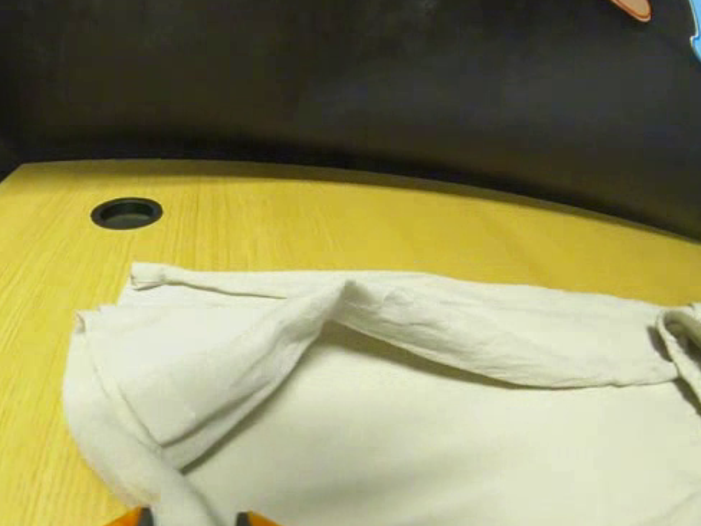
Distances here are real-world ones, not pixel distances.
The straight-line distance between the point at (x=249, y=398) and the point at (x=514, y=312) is 18.3 cm.
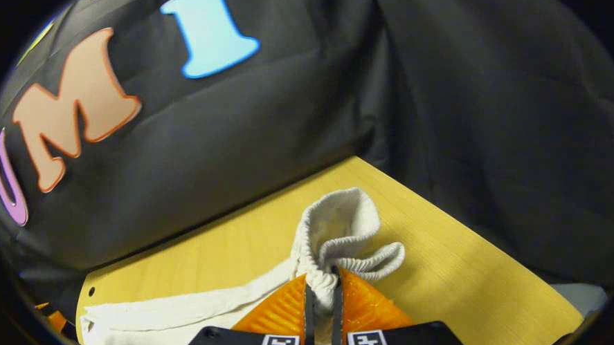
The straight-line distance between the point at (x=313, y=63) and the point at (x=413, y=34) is 26.7 cm.
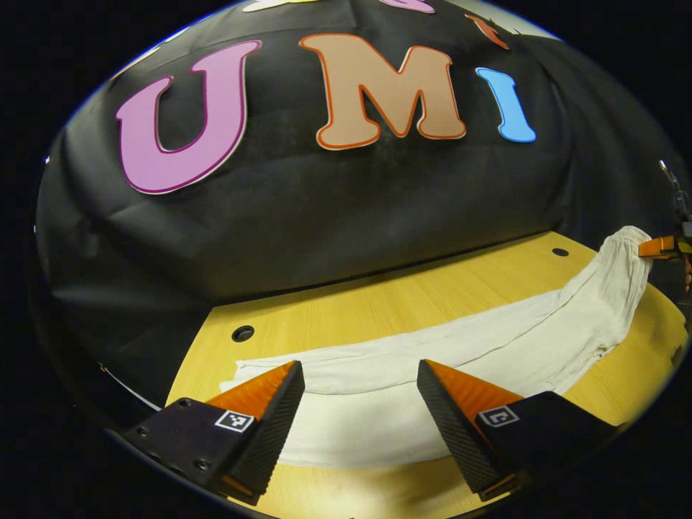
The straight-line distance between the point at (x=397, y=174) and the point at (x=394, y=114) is 13.6 cm.
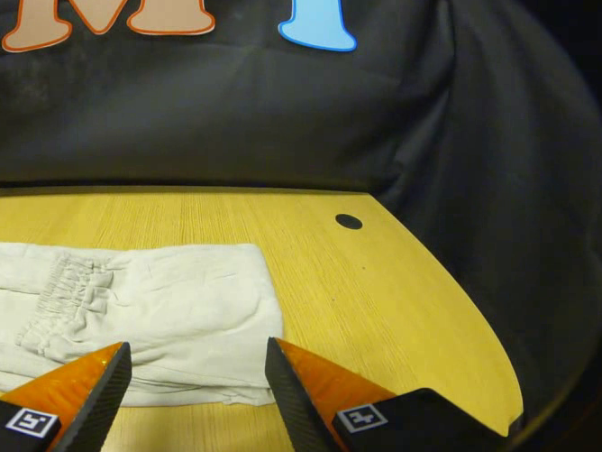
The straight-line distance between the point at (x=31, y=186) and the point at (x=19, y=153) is 15.1 cm.
